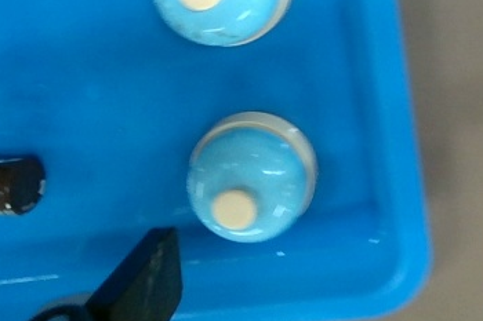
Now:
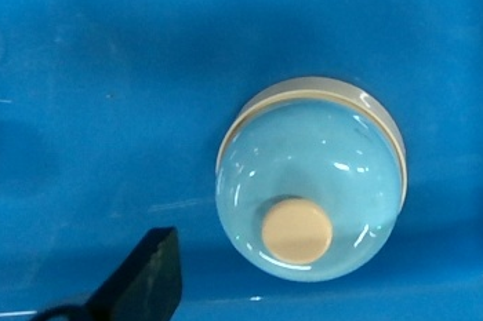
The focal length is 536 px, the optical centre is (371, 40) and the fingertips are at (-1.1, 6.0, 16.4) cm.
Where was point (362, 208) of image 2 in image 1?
[278, 195]
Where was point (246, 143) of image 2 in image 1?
[205, 156]
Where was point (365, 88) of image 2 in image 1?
[282, 116]
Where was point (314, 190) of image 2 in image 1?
[247, 185]
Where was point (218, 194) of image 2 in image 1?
[189, 189]
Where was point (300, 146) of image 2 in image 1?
[237, 158]
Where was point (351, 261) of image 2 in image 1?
[277, 228]
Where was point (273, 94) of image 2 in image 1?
[223, 124]
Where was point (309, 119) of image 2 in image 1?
[244, 140]
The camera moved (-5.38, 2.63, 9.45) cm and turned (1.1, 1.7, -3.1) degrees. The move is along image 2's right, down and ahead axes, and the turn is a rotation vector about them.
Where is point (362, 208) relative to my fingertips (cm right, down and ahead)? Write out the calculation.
Same point in image 1: (278, 195)
Lens distortion: small
With the camera's turn undone = (278, 195) rotated by (-1.1, -1.7, 3.1) degrees = (252, 201)
Disparity in x = 252 - 362 = -110 px
Pixels from centre = 252 - 371 = -119 px
Depth = (focal length * move right - pixels from centre * move ahead) / disparity = (536 * (-5.38) - (-119) * 9.45) / (-110) = (-2883.68 - (-1124.55)) / (-110) = -1759.13 / (-110) = 16.0 cm
Right of the camera = (x - centre x) * depth / focal length = (362 - 371) * 16.0 / 536 = -0.3 cm
Down from the camera = (y - centre y) * depth / focal length = (208 - 40) * 16.0 / 536 = 5.0 cm
Offset = (right, down, depth) - fingertips = (-0.3, 5.0, 16.0) - (-1.1, 6.0, 16.4) = (0.8, -1.0, -0.4) cm
Between the fingers? yes
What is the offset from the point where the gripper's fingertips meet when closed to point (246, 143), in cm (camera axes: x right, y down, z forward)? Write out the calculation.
Same point in image 1: (205, 156)
Lens distortion: small
With the camera's turn undone = (205, 156) rotated by (-1.1, -1.7, 3.1) degrees = (180, 158)
Disparity in x = 180 - 246 = -66 px
Pixels from centre = 180 - 371 = -191 px
Depth = (focal length * move right - pixels from centre * move ahead) / disparity = (536 * (-5.38) - (-191) * 9.45) / (-66) = (-2883.68 - (-1804.95)) / (-66) = -1078.73 / (-66) = 16.3 cm
Right of the camera = (x - centre x) * depth / focal length = (246 - 371) * 16.3 / 536 = -3.8 cm
Down from the camera = (y - centre y) * depth / focal length = (143 - 40) * 16.3 / 536 = 3.1 cm
Offset = (right, down, depth) - fingertips = (-3.8, 3.1, 16.3) - (-1.1, 6.0, 16.4) = (-2.7, -2.9, -0.1) cm
Between the fingers? no
